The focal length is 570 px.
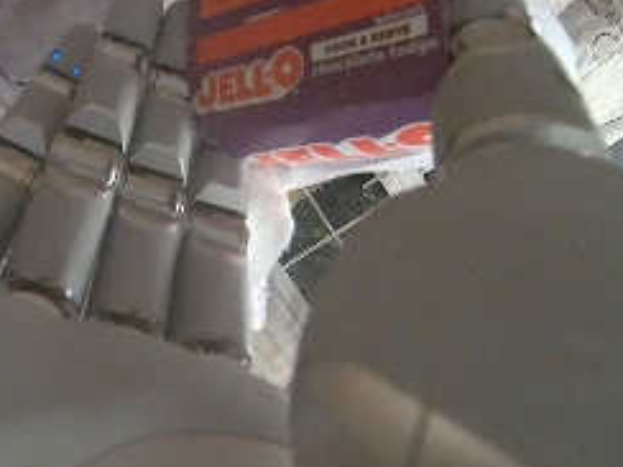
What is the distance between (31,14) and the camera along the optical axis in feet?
1.590

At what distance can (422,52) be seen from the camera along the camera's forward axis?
0.113m

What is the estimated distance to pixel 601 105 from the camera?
811 millimetres

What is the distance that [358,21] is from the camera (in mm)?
117

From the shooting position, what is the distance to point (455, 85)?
0.343 feet

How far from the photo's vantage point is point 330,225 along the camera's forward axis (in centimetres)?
72.8

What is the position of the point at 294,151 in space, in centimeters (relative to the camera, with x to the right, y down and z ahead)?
(-0.5, -1.7, 13.0)

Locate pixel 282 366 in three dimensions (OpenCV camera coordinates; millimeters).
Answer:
(-47, 164, 796)

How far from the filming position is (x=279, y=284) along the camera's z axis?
747 millimetres

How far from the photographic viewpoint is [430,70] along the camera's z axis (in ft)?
0.370

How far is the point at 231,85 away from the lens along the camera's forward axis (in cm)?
12.4
